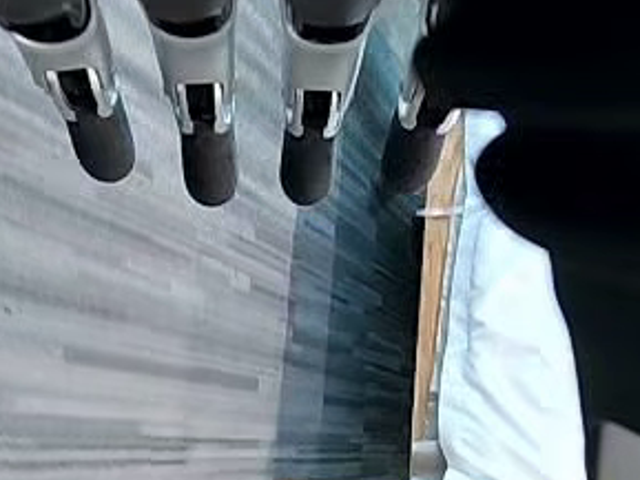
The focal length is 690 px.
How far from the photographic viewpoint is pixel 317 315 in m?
1.454

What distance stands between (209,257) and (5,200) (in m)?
0.381

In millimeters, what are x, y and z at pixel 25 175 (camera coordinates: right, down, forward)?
(-351, -74, 839)

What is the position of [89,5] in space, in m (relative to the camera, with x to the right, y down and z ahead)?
(-0.039, -0.039, 0.123)

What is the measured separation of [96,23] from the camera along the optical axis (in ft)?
0.426

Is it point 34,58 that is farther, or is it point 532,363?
point 532,363

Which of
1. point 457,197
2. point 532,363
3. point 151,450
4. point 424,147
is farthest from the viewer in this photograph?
point 457,197

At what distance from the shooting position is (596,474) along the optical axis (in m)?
0.102

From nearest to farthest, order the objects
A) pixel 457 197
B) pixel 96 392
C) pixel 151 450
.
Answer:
pixel 96 392
pixel 151 450
pixel 457 197

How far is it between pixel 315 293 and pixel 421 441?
16.16 inches

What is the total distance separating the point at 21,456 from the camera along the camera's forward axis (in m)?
0.791

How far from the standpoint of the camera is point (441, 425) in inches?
44.97

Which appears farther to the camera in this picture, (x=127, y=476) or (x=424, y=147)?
(x=127, y=476)

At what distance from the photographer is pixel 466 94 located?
78mm

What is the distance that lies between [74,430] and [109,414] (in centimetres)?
6.4

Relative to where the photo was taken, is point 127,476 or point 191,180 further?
point 127,476

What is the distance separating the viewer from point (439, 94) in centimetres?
8.1

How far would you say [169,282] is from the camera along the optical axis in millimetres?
1048

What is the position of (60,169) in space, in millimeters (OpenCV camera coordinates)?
(-326, -86, 885)

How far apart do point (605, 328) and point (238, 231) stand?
3.755 feet

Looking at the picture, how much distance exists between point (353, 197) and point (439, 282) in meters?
0.444

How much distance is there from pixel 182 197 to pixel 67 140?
226 mm

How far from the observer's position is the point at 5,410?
780 millimetres
